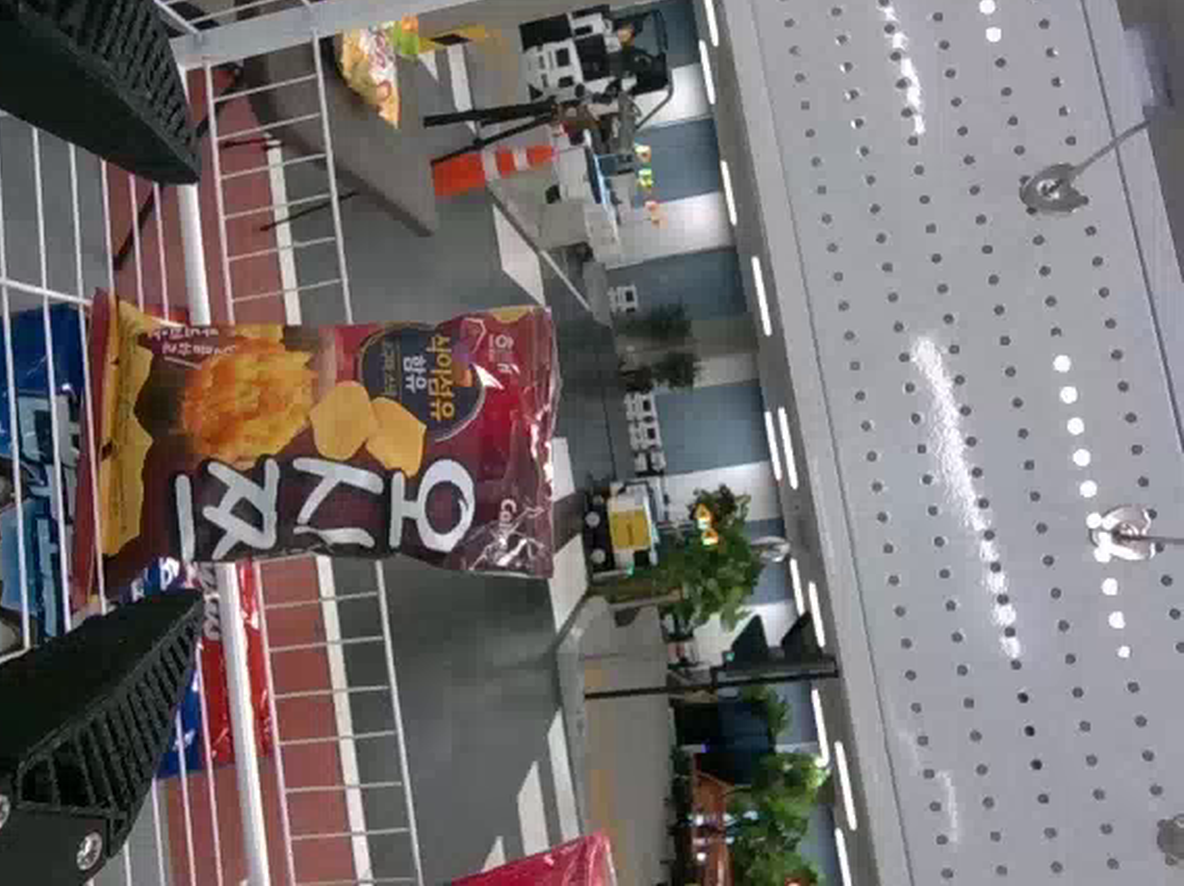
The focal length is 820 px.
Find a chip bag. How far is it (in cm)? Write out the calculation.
Pixel: (252, 439)
Opposite edges: (98, 441), (550, 441)
Size in the image = 550 - 98 = 452 px
Actual size ~ 23.6 cm
Depth = focal length * actual size / size in the image = 820 * 23.6 / 452 = 42.8 cm
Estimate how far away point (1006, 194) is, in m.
0.42
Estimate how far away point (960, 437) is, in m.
0.42
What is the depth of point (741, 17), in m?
0.45
